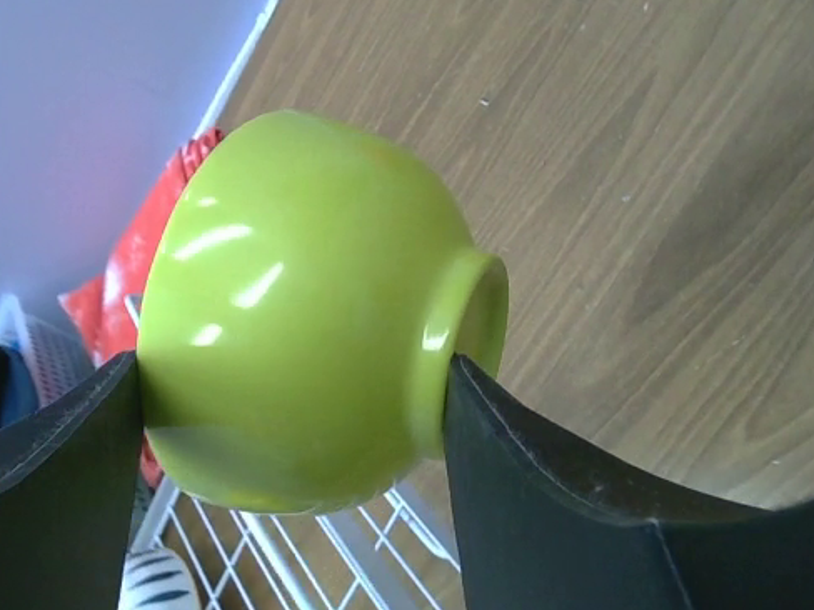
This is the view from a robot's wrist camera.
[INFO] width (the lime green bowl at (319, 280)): 6.5 cm
